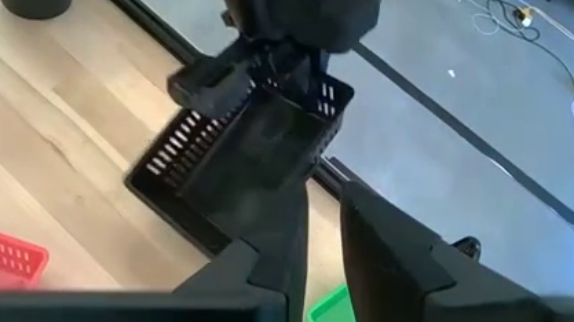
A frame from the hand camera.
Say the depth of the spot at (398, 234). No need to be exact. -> 8 cm
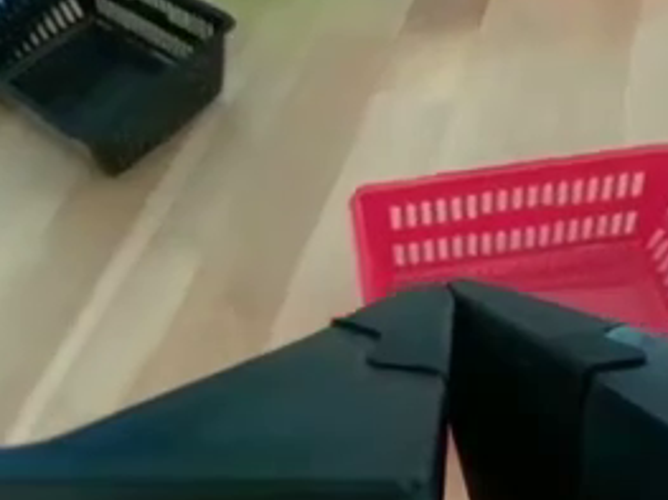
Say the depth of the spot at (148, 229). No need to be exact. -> 44 cm
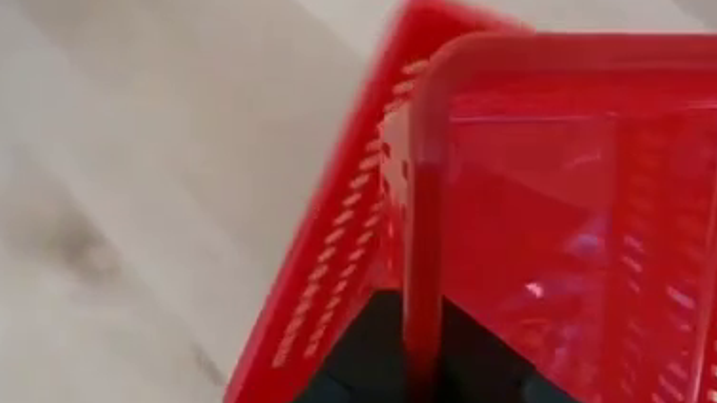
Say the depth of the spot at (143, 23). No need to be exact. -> 29 cm
